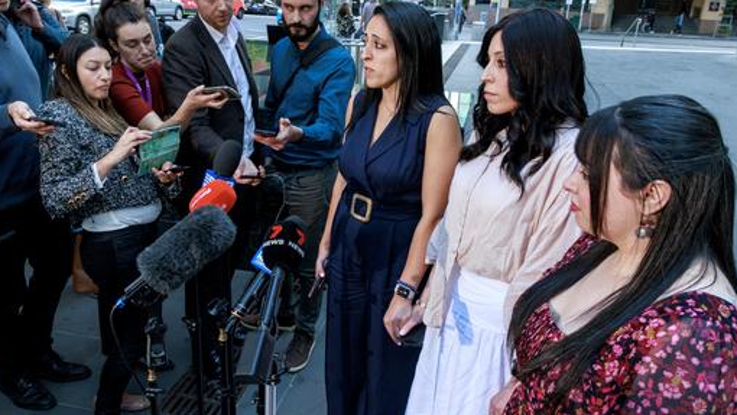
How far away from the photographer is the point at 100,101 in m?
2.54

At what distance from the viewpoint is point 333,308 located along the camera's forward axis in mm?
2499

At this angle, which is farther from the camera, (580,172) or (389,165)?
(389,165)

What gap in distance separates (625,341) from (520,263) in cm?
68

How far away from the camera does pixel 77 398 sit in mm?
3057

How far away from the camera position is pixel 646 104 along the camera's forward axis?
4.38 feet

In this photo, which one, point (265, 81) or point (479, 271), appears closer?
point (479, 271)

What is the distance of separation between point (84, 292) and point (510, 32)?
3317 mm

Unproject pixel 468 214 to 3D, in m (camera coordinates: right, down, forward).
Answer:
(0.32, 0.02, 1.99)

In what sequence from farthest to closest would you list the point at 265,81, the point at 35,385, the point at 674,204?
1. the point at 265,81
2. the point at 35,385
3. the point at 674,204

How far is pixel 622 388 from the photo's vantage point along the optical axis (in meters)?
1.26

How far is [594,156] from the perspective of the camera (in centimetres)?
137

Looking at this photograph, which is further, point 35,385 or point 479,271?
point 35,385

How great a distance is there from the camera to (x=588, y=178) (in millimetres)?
1405

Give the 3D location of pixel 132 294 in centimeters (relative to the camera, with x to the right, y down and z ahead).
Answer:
(-56, 21, 147)

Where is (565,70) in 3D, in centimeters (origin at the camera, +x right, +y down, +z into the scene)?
(60, -42, 194)

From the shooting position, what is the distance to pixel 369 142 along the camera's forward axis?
2.32 metres

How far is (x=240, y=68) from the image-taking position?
3.11 meters

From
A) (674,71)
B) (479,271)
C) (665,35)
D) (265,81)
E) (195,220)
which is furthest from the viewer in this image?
(665,35)

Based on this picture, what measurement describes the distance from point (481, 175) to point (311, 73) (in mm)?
1459

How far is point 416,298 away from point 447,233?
324 mm

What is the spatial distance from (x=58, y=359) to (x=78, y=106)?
1.52m

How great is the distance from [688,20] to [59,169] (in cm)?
4252
